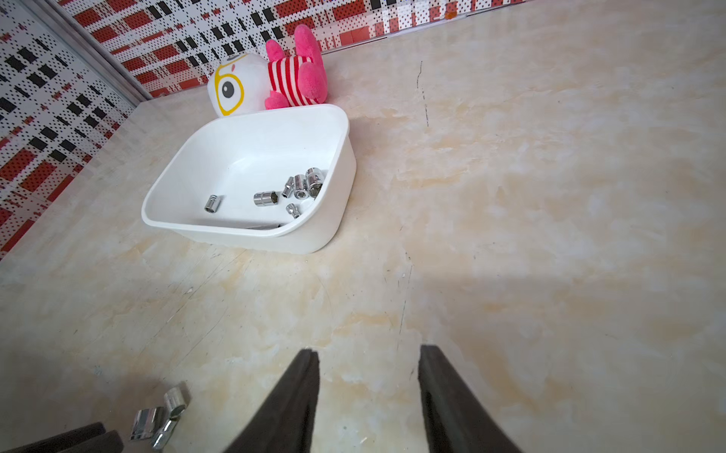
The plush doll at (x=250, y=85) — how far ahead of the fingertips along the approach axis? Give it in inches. approximately 14.2 inches
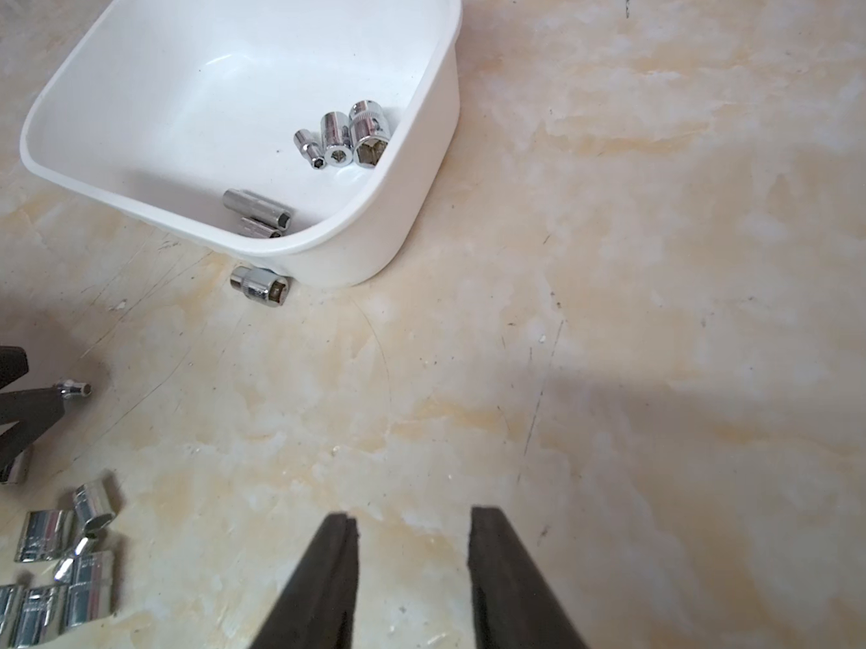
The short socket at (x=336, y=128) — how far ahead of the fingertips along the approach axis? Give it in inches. approximately 8.3 inches
